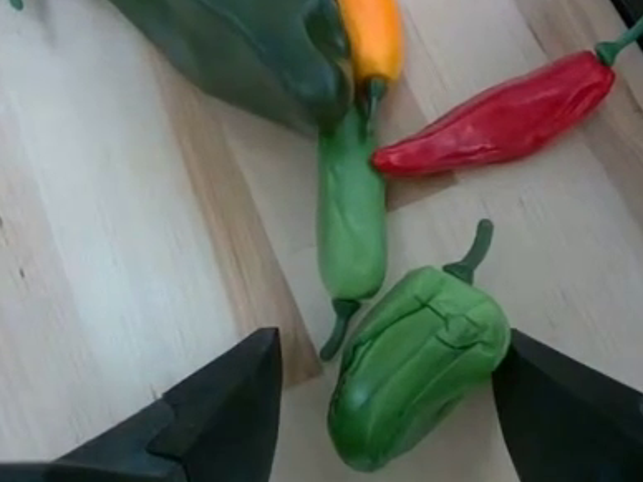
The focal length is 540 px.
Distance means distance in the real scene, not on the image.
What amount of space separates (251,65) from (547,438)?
83 mm

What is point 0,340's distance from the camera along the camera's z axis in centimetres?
11.5

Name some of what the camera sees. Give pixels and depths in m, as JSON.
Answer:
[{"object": "orange chili", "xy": [365, 20], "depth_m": 0.113}, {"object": "light green chili", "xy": [352, 224], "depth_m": 0.107}, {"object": "small green pepper", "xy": [413, 366], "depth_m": 0.091}, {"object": "red chili", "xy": [499, 113], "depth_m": 0.112}]

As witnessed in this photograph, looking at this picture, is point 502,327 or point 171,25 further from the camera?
point 171,25

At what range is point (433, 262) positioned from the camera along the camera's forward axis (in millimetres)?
115

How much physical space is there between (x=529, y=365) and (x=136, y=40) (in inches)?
4.45

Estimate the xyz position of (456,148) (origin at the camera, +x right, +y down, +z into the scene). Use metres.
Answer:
(0.028, -0.019, 0.112)

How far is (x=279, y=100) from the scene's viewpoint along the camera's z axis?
10.4 centimetres

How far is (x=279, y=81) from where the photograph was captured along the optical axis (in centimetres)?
10.1

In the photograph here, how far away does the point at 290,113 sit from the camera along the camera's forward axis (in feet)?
0.347

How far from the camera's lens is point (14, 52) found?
5.19 inches

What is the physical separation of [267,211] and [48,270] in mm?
50

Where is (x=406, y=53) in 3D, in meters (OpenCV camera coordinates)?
(0.020, -0.044, 0.127)

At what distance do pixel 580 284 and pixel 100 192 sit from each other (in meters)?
0.107

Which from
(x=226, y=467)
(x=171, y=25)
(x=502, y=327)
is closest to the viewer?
(x=226, y=467)

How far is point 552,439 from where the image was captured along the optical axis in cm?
7.9

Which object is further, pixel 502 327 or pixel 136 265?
pixel 136 265

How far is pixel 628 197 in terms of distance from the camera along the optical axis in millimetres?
117
